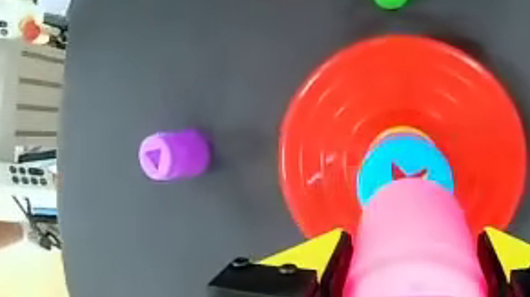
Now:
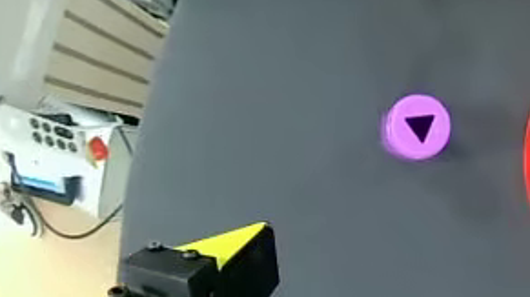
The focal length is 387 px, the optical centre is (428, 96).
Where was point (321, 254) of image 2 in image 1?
[159, 248]
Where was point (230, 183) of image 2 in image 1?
[105, 201]
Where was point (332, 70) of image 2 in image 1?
[144, 113]
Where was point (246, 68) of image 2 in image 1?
[101, 120]
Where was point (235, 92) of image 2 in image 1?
[98, 137]
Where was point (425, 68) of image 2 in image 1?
[198, 102]
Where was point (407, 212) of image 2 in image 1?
[202, 217]
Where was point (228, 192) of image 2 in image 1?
[106, 207]
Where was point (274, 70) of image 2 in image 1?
[114, 119]
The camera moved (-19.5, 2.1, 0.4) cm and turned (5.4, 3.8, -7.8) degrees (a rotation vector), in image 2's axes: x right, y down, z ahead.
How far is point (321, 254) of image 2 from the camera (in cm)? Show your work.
In image 1: (159, 248)
Lens distortion: too large to triangulate
Depth by eye ~ 22.0 cm
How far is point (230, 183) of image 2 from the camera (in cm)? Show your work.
In image 1: (105, 201)
Lens distortion: too large to triangulate
Depth by eye ~ 21.7 cm
